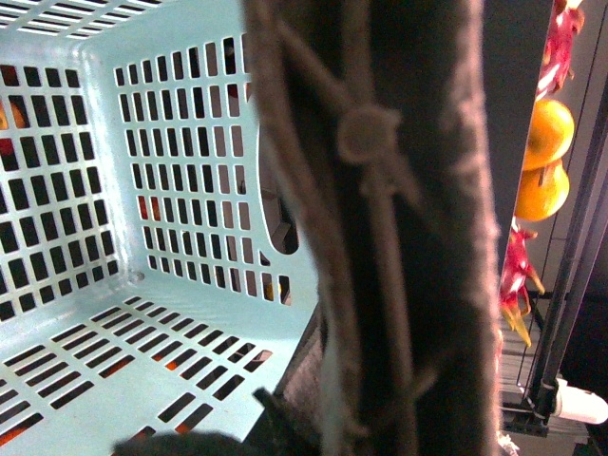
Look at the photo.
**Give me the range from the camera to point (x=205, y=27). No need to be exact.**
25 cm

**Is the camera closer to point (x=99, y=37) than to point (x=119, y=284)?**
Yes

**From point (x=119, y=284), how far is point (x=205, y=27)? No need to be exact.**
23 cm

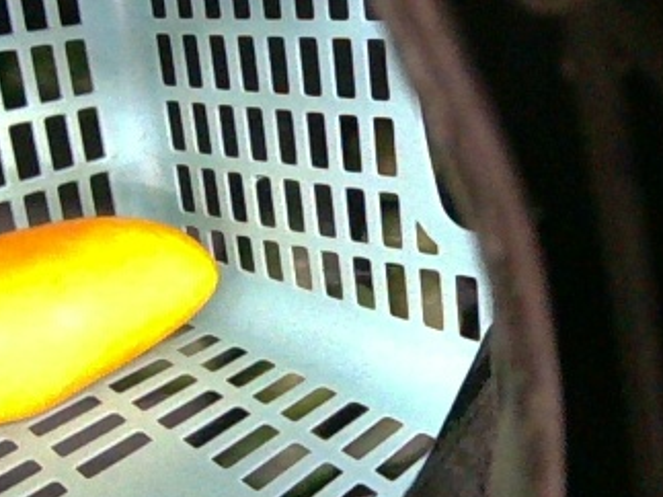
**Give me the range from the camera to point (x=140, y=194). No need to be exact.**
36 cm

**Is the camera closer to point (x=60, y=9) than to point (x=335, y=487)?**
No

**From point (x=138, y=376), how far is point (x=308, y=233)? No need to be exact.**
8 cm

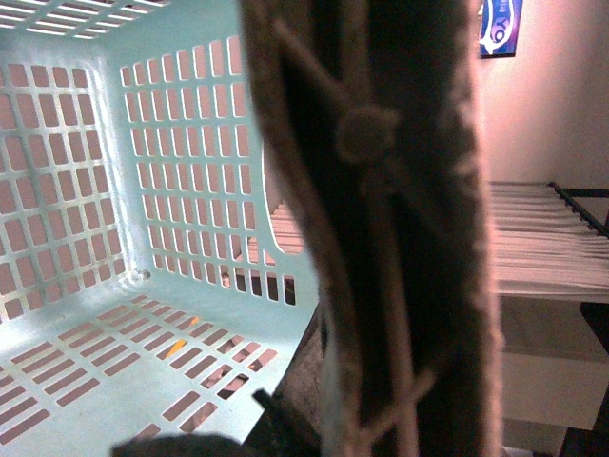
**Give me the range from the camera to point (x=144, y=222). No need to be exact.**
33 cm

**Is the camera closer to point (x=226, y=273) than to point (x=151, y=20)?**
No

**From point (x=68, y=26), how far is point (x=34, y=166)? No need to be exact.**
10 cm

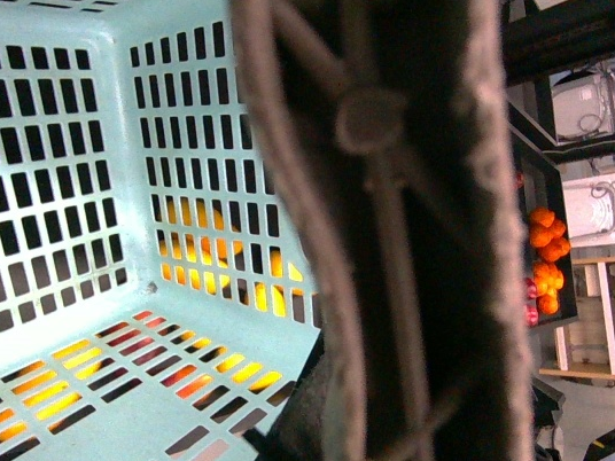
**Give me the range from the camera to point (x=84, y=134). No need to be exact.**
31 cm

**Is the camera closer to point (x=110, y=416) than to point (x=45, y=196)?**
Yes

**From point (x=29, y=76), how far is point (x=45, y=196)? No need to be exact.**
7 cm

